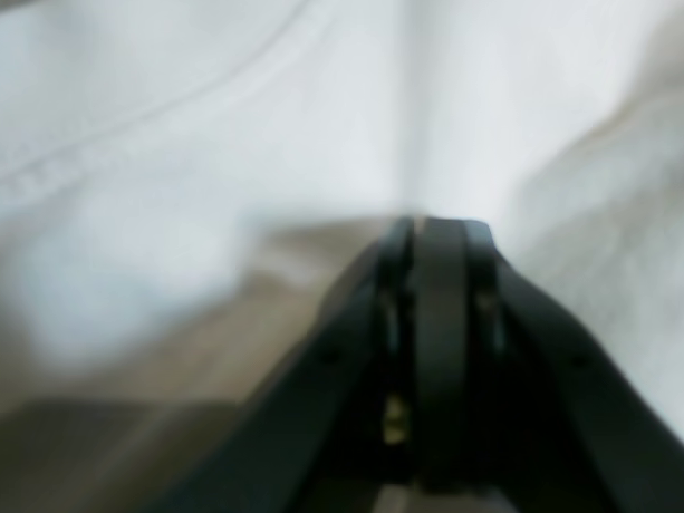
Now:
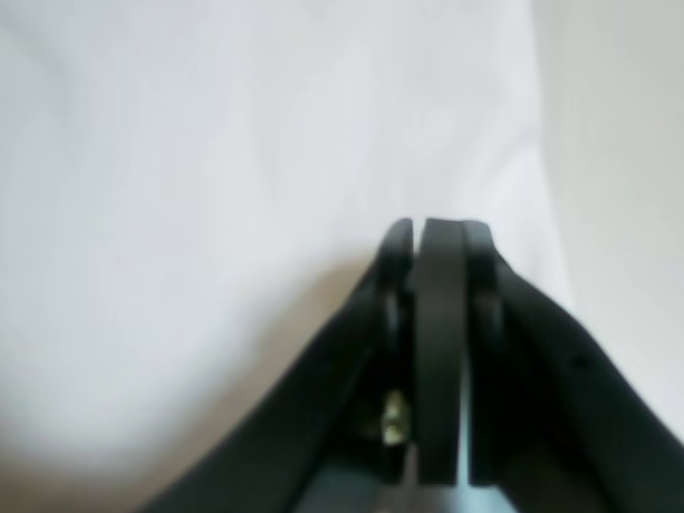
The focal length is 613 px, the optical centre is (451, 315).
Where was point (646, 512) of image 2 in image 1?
on the gripper
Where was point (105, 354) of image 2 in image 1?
out of view
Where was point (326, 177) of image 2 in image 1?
out of view
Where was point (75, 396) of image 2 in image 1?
out of view
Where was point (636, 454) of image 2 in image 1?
on the gripper
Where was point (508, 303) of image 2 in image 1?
on the gripper
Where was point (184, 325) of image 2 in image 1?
out of view
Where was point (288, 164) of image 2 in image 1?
out of view
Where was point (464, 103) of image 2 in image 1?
out of view
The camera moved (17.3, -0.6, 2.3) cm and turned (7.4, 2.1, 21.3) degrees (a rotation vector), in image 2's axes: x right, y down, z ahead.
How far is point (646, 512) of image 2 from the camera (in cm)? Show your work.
Same point in image 1: it moves with the camera, so can't triangulate
Depth ≈ 5.9 cm
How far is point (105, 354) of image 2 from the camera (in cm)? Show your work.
Same point in image 1: out of view, so can't triangulate
Depth ≈ 13.3 cm
